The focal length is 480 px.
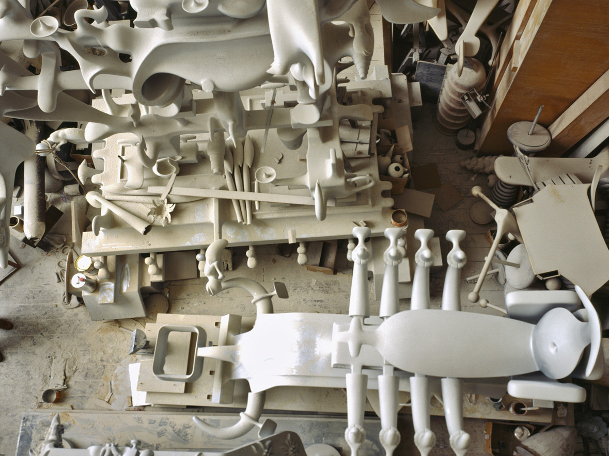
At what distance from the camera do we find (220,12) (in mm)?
2378

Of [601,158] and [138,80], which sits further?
[601,158]

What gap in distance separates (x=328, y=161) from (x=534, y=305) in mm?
1803

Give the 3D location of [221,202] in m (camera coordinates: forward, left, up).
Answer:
(4.44, 0.77, 0.23)

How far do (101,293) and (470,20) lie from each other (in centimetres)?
427

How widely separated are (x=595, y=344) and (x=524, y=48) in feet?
8.43

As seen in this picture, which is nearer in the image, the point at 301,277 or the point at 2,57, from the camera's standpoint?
the point at 2,57

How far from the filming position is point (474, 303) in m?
4.42

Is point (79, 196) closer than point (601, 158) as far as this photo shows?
No

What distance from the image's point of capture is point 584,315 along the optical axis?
2299 millimetres

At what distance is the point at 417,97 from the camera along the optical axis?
16.2 ft

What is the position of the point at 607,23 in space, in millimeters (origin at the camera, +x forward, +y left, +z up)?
(3278, -2091, 1414)

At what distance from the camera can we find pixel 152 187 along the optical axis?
432 cm

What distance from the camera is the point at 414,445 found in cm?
432

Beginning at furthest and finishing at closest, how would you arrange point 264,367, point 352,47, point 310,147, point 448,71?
point 448,71 → point 310,147 → point 264,367 → point 352,47

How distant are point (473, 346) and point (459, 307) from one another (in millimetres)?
328

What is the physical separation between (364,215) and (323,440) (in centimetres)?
200

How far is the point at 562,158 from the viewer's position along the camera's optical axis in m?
4.35

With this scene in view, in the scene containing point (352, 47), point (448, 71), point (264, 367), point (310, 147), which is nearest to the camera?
point (352, 47)

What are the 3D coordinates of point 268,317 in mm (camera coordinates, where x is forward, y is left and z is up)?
(3334, 250, -623)

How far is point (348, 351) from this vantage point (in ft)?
9.08

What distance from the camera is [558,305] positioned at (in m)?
2.60

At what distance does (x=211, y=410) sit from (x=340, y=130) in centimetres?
288
